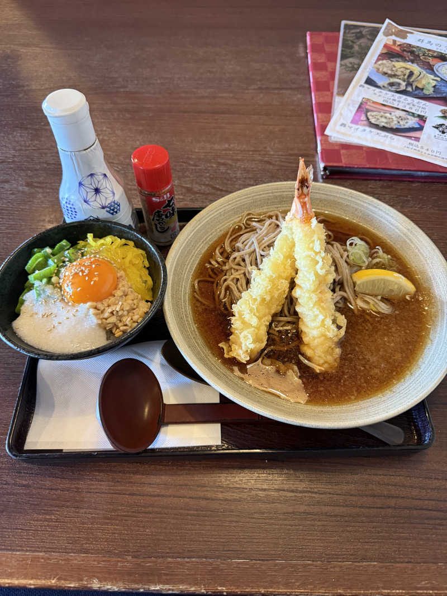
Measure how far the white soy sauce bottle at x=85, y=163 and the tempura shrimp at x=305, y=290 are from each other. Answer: 22.6 centimetres
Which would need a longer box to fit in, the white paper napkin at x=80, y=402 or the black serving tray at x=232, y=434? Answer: the black serving tray
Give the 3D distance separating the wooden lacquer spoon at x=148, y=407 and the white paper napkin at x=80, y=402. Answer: 5.8 centimetres
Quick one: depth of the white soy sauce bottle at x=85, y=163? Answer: 48.1 centimetres
